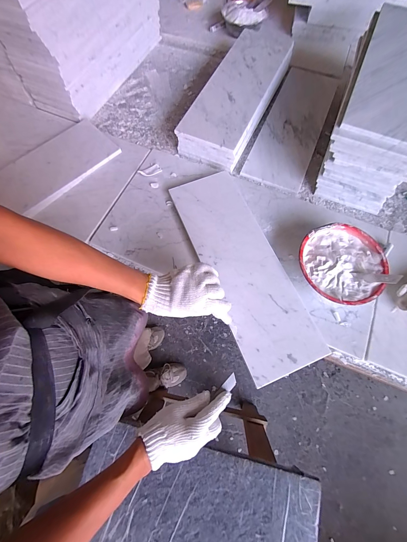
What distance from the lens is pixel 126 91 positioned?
73.4 cm

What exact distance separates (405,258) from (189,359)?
0.972 meters

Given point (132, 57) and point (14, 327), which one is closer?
point (14, 327)

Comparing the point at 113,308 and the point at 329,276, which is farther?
the point at 113,308

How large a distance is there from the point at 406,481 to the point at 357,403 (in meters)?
0.347

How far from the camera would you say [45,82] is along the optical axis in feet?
1.968

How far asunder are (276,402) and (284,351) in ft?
2.868

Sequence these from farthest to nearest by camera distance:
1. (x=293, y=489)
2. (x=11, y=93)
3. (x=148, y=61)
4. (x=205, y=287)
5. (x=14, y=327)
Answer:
(x=148, y=61), (x=11, y=93), (x=293, y=489), (x=205, y=287), (x=14, y=327)

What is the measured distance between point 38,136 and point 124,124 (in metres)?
0.235

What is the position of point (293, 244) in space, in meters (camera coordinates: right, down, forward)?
(0.202, -0.059, 0.530)

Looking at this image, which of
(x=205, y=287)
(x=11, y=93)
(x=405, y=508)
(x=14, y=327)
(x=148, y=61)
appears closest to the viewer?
(x=14, y=327)

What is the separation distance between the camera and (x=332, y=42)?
2.601 feet

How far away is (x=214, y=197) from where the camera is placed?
55.1 cm

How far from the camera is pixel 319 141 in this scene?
2.120 feet

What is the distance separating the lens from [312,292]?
0.494 meters

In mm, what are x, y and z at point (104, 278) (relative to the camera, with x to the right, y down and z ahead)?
(-146, 11, 348)

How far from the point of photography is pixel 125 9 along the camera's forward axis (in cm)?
65.0

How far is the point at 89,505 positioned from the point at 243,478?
0.365 meters

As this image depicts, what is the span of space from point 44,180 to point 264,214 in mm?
540

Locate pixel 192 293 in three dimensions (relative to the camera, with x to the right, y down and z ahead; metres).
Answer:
(-0.018, 0.036, 0.372)

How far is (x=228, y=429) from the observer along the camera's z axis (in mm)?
1085

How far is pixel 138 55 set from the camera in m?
0.765

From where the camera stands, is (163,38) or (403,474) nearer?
(163,38)
